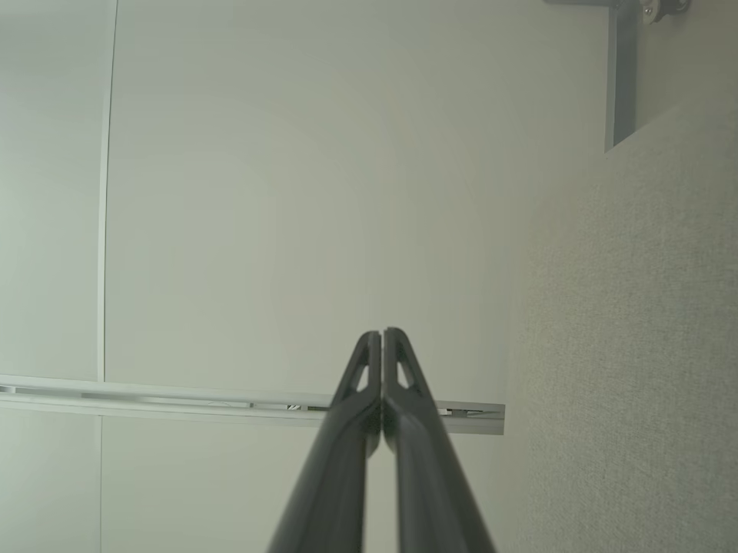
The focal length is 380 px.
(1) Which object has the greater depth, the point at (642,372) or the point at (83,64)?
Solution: In terms of distance to the camera, between the point at (642,372) and the point at (83,64) the larger belongs to the point at (83,64).
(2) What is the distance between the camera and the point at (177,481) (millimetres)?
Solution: The estimated depth of the point at (177,481) from the camera is 880 mm.
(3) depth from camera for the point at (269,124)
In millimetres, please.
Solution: In camera coordinates, the point at (269,124) has a depth of 891 mm.
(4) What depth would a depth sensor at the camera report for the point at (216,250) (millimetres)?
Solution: Measured from the camera, the point at (216,250) is 896 mm away.
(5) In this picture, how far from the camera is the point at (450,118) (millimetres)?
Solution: The range from the camera to the point at (450,118) is 854 mm.
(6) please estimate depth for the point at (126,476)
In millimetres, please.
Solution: The range from the camera to the point at (126,476) is 893 mm.
